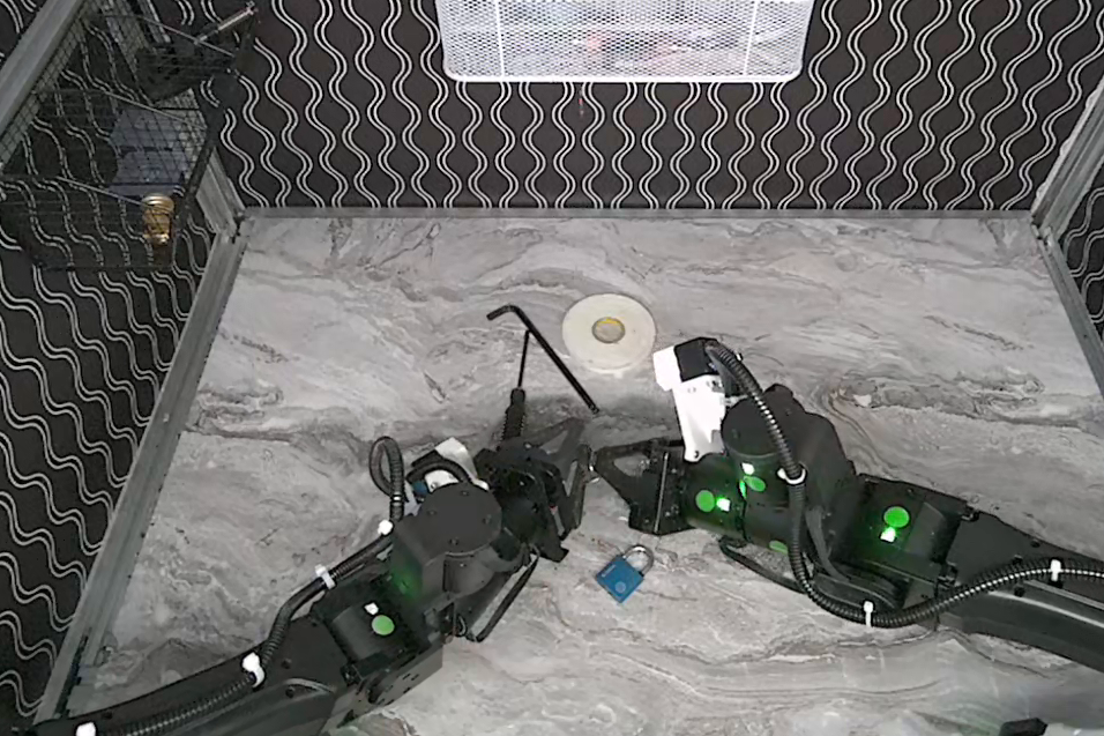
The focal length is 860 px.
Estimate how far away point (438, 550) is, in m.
0.563
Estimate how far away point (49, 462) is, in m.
0.869
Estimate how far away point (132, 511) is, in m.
0.989
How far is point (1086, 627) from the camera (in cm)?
47.3
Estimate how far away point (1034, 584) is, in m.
0.492
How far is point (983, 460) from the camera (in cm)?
98.6
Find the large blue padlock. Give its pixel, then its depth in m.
(619, 578), 0.890 m
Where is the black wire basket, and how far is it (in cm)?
(103, 141), 94.7 cm
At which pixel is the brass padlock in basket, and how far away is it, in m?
(157, 207), 0.825 m
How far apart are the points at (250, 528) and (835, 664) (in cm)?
62.3
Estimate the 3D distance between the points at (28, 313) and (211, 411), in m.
0.241
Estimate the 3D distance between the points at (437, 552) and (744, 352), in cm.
59.8
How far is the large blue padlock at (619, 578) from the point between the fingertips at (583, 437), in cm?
20.6
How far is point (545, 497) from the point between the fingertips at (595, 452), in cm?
6.4
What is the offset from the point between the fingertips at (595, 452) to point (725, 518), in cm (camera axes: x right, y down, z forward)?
9.2, 2.8, -10.8
